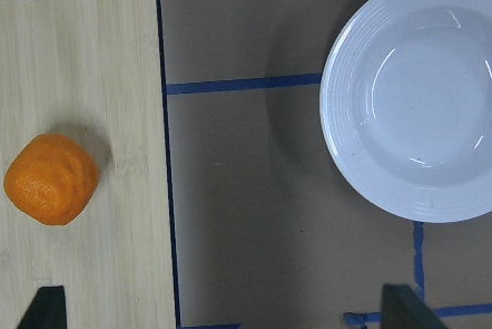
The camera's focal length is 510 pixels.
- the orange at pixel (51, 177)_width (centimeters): 7.1
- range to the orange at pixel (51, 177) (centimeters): 42.8
